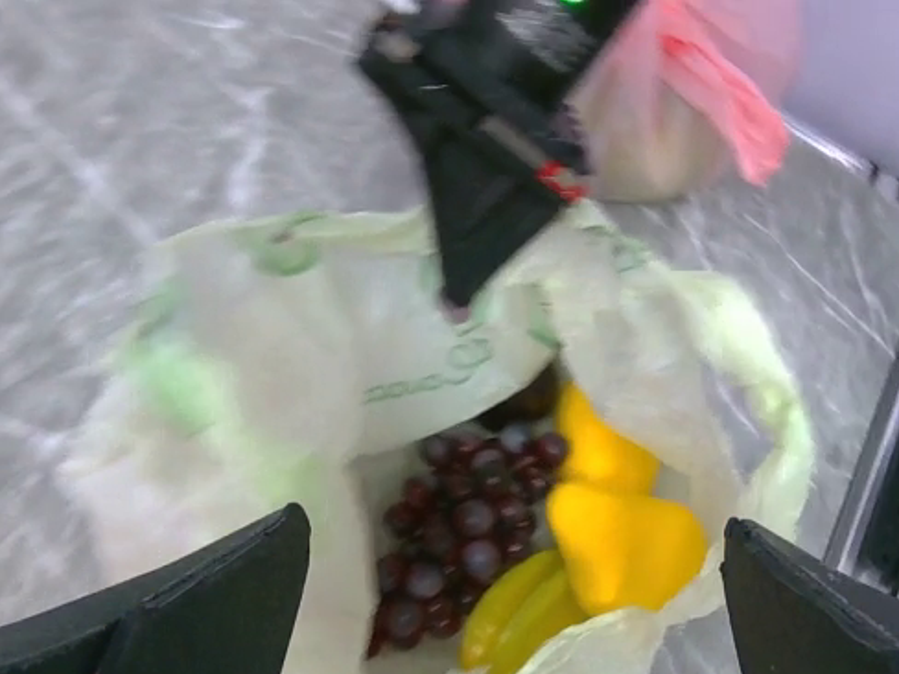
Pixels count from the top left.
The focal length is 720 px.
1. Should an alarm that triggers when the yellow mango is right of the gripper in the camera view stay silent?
No
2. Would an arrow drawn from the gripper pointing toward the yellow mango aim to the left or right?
Right
